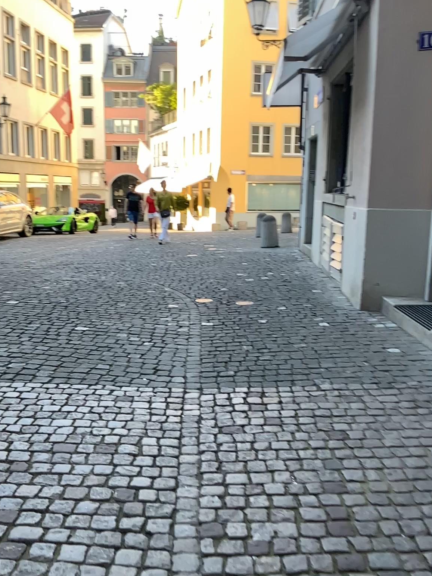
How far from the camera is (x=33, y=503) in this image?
91.5 inches

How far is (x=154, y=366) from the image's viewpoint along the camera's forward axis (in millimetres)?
4179

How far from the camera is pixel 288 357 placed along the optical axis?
171 inches

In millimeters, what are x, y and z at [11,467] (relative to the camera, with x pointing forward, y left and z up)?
(2608, 901, -788)

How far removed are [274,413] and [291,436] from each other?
1.02 feet

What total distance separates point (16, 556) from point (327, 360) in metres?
2.72

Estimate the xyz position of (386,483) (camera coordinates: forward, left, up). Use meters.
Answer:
(2.51, -0.72, -0.82)

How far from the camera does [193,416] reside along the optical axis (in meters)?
3.31

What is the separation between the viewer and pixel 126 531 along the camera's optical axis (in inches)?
86.0

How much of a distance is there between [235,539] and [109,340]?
279 centimetres

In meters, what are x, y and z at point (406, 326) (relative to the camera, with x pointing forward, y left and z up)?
(4.98, -1.58, -0.33)

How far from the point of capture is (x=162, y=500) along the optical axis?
2417mm

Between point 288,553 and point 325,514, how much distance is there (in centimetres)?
29

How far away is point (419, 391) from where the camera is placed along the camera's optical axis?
3.59m

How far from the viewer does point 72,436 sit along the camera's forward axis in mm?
2971

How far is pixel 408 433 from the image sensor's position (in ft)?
9.87
